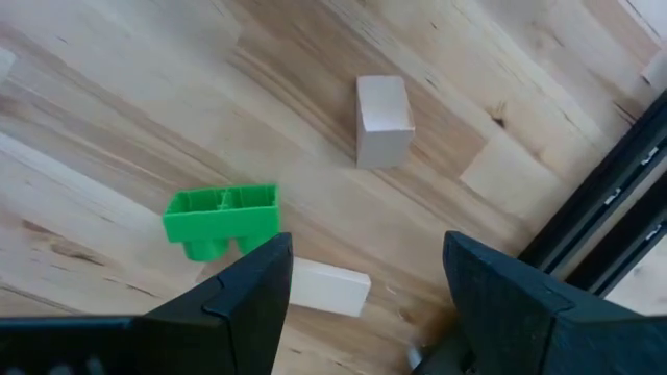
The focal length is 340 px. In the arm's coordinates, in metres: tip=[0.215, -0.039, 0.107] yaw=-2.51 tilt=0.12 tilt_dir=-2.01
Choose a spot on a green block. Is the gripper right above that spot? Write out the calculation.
Green block: at (214, 215)
Where the gripper would land: (337, 162)
Gap right in the picture ≈ -0.072 m
Gap up in the picture ≈ -0.019 m
Picture right, in the arm's axes = (cos(yaw), sin(yaw)) = (cos(-2.51), sin(-2.51)) = (-0.807, -0.590)
Picture up, in the arm's axes = (-sin(yaw), cos(yaw)) = (0.590, -0.807)
Move = gap right · picture right + gap up · picture up = -0.072 · (-0.807, -0.590) + (-0.019) · (0.590, -0.807) = (0.047, 0.058) m
Goal = tip + move = (0.215, -0.039) + (0.047, 0.058) = (0.262, 0.019) m
Distance to move = √(0.047² + 0.058²) = 0.075 m
Lined up (within 0.02 m)? 0.075 ≥ 0.02, so no
